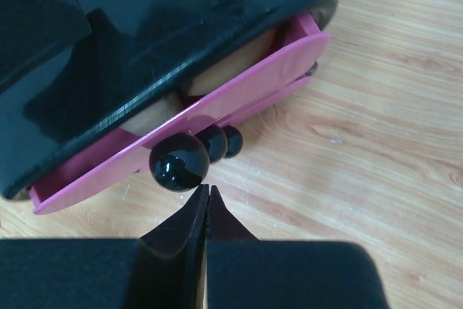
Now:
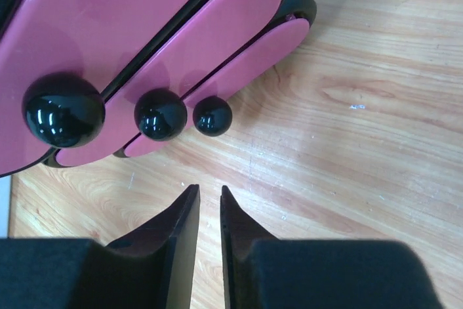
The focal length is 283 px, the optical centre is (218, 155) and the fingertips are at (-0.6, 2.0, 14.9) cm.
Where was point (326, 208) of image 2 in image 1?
[308, 217]
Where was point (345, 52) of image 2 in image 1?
[328, 99]
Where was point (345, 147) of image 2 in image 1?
[325, 170]
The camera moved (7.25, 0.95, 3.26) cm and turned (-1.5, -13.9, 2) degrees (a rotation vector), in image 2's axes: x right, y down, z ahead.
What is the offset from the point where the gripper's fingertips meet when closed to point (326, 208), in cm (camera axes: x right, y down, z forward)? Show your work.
Same point in image 1: (308, 217)
Lens distortion: small
Without the rotation = (308, 217) rotated by (1.5, 13.9, -2) degrees = (393, 211)
Shift in x = 393 − 326 = 67 px
Pixels from centre = 393 − 218 = 175 px
Depth = (focal length × move right − pixels from centre × move ahead) / shift = (283 × 7.25 − 175 × 3.26) / 67 = (2051.75 − 570.5) / 67 = 1481.25 / 67 = 22.1 cm
Right of the camera = (x − centre x) × depth / focal length = (326 − 218) × 22.1 / 283 = 8.4 cm
Down from the camera = (y − centre y) × depth / focal length = (208 − 155) × 22.1 / 283 = 4.1 cm
Offset = (right, down, depth) − fingertips = (8.4, 4.1, 22.1) − (-0.6, 2.0, 14.9) = (9.0, 2.1, 7.2) cm
Between the fingers? no
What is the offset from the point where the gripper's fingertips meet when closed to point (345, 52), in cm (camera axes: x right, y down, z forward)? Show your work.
Same point in image 1: (328, 99)
Lens distortion: small
Without the rotation = (328, 99) rotated by (1.5, 13.9, -2) degrees = (416, 77)
Shift in x = 416 − 345 = 71 px
Pixels from centre = 416 − 218 = 198 px
Depth = (focal length × move right − pixels from centre × move ahead) / shift = (283 × 7.25 − 198 × 3.26) / 71 = (2051.75 − 645.48) / 71 = 1406.27 / 71 = 19.8 cm
Right of the camera = (x − centre x) × depth / focal length = (345 − 218) × 19.8 / 283 = 8.9 cm
Down from the camera = (y − centre y) × depth / focal length = (52 − 155) × 19.8 / 283 = -7.2 cm
Offset = (right, down, depth) − fingertips = (8.9, -7.2, 19.8) − (-0.6, 2.0, 14.9) = (9.5, -9.2, 4.9) cm
Between the fingers? no
